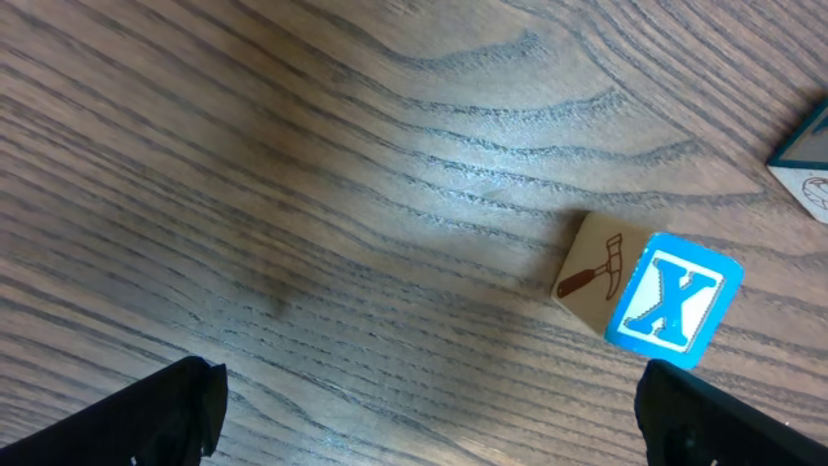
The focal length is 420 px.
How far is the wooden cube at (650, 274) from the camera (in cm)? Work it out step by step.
Real span ~ 3.0 cm
Endpoints: (622, 345), (667, 234)
Span in pixels = sqrt((667 - 622)**2 + (345 - 234)**2) = 120 px
Depth = focal length * real span / span in pixels = 420 * 3.0 / 120 = 10.5 cm
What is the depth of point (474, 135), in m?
0.122
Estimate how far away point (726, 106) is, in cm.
13.1
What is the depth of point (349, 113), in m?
0.117
